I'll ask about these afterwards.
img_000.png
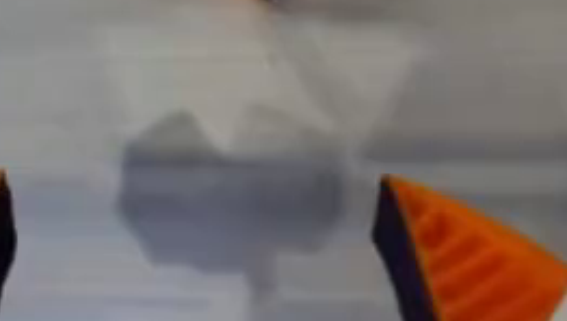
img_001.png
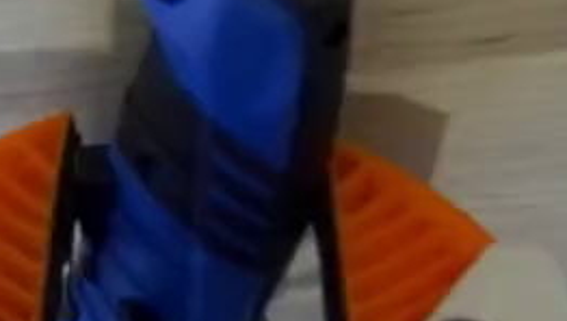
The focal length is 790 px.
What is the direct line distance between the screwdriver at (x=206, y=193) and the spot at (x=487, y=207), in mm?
87 mm.
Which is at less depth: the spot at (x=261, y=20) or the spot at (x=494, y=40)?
The spot at (x=261, y=20).
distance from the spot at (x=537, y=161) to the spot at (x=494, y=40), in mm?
37 mm.
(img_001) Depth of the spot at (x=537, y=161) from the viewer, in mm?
203 mm.
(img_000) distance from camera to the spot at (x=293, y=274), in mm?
338 mm.
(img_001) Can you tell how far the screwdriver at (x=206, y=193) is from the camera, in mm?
165 mm.
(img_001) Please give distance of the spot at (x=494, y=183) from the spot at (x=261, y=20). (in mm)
88 mm.
